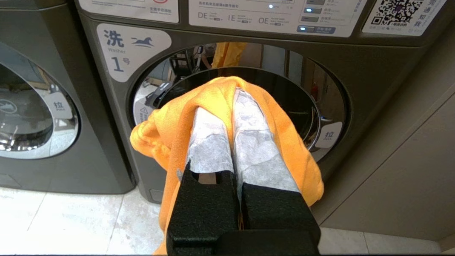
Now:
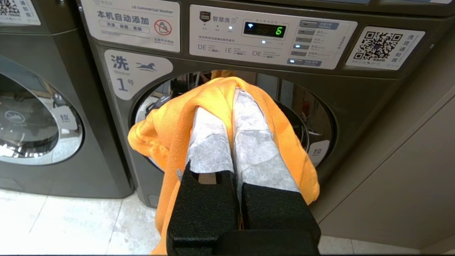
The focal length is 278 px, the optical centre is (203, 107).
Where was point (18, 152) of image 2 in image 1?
[11, 145]
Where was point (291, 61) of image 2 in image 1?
[302, 28]
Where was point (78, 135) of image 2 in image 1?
[74, 125]
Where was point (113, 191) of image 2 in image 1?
[113, 186]
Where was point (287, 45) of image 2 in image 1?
[297, 9]
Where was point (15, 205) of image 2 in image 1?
[12, 203]
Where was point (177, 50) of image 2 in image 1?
[176, 20]
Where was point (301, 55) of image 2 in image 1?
[312, 21]
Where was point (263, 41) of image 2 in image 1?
[271, 5]
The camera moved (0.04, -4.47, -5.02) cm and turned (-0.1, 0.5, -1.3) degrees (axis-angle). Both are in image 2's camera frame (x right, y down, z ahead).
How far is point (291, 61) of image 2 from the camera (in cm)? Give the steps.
In image 1: (302, 28)
Lens distortion: small
Without the rotation = (302, 28) rotated by (0.1, -0.5, 1.3) degrees = (301, 30)
Disparity in y = 30 - 61 = -31 px
Pixels from centre = 30 - 107 = -77 px
Depth = (focal length * move down - pixels from centre * move ahead) / disparity = (278 * (-4.47) - (-77) * (-5.02)) / (-31) = (-1242.66 - 386.54) / (-31) = -1629.2 / (-31) = 52.6 cm
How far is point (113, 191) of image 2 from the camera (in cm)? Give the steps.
In image 1: (113, 186)
Lens distortion: small
Without the rotation = (113, 186) rotated by (0.1, -0.5, 1.3) degrees = (109, 184)
Disparity in y = 184 - 191 = -7 px, too small to triangulate
Depth: about 115.9 cm
